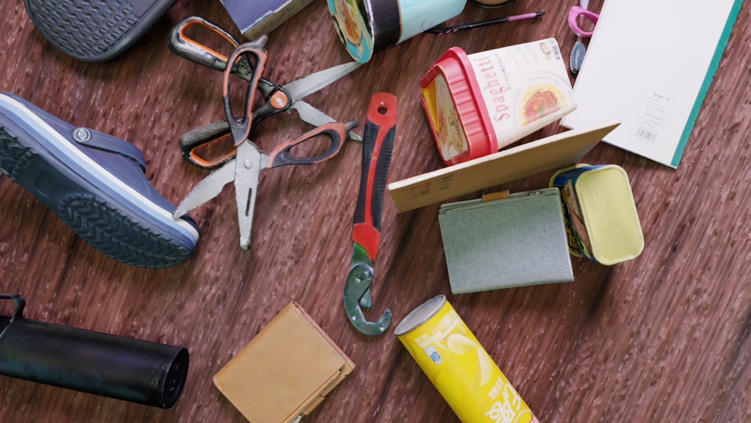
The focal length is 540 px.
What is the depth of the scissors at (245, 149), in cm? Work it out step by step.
Opposite edges: (265, 36), (242, 248)
Real span across the view ≈ 22.4 cm
Span in pixels = √((265 − 242)² + (248 − 36)²) = 213 px
Depth = focal length × real span ÷ span in pixels = 540 × 22.4 ÷ 213 = 56.8 cm
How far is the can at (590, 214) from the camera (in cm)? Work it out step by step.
Opposite edges: (581, 163), (612, 265)
Real span across the view ≈ 11.1 cm
Span in pixels = √((612 − 581)² + (265 − 163)²) = 107 px
Depth = focal length × real span ÷ span in pixels = 540 × 11.1 ÷ 107 = 56.0 cm
